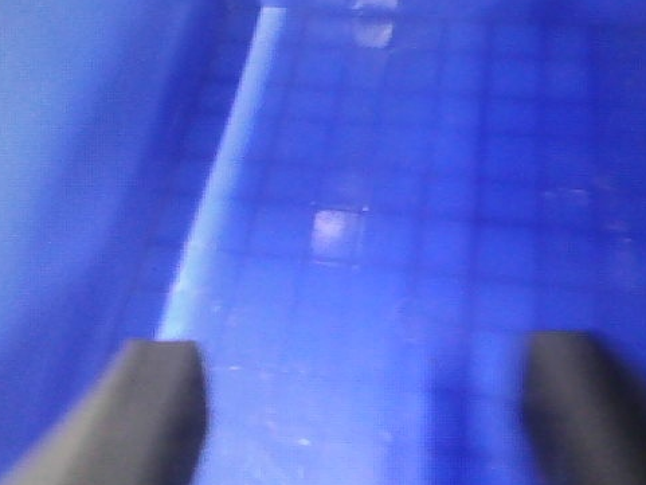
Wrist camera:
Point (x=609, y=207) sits 37.0cm from the camera.
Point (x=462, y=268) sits 36.3cm from the camera.
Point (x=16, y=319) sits 27.7cm from the camera.
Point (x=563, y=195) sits 37.7cm from the camera.
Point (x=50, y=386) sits 30.7cm from the camera.
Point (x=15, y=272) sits 27.2cm from the camera.
